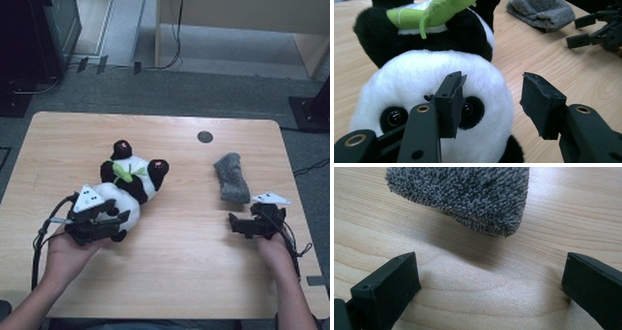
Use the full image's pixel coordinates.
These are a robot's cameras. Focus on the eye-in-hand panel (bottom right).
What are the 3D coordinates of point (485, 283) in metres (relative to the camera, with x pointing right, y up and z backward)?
(0.005, -0.023, -0.097)

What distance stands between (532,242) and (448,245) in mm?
62

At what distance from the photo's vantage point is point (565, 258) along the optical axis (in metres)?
0.104

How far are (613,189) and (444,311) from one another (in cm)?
17.8

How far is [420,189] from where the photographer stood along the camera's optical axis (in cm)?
7.6

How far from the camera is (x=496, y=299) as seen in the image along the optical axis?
0.303ft

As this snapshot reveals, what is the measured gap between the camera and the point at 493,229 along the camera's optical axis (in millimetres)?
77

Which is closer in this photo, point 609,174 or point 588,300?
point 588,300

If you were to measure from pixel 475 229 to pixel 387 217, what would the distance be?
0.254ft

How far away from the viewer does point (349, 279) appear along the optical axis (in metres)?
0.097

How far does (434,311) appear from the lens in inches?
3.49

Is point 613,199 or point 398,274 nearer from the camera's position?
point 398,274

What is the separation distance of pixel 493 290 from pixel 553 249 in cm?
5.4

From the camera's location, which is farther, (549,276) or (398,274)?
(549,276)

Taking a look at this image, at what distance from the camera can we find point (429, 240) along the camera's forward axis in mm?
111

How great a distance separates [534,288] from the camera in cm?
9.5

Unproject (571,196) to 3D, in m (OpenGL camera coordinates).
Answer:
(0.084, 0.046, -0.131)
